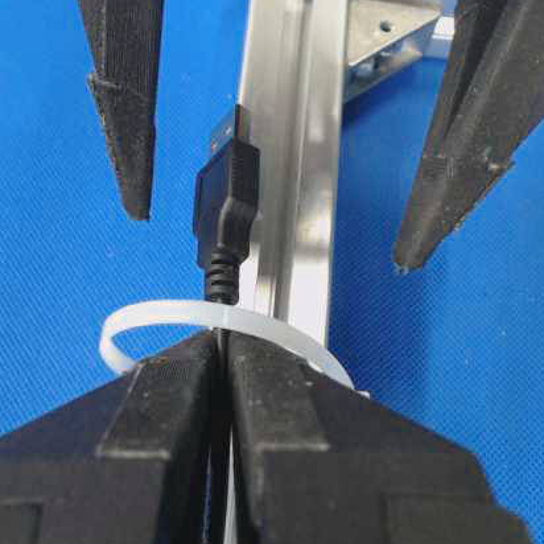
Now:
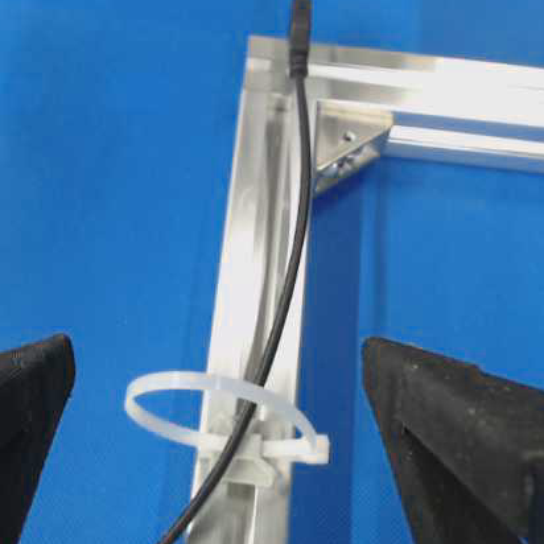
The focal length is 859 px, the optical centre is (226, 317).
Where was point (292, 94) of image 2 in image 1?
out of view
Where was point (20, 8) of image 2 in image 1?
out of view
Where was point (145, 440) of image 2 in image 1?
hidden
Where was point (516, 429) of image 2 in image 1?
on the gripper
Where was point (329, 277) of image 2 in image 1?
[361, 202]
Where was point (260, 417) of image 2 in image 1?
hidden
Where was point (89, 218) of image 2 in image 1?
[68, 131]
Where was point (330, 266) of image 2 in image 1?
[363, 188]
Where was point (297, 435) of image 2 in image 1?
hidden
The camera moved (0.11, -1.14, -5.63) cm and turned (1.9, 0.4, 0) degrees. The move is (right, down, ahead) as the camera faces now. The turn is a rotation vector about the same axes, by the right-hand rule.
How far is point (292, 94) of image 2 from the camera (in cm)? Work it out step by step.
In image 1: out of view, so can't triangulate
Depth by eye ≈ 31.7 cm
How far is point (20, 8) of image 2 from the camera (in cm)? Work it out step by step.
In image 1: out of view, so can't triangulate
Depth by eye ≈ 37.1 cm
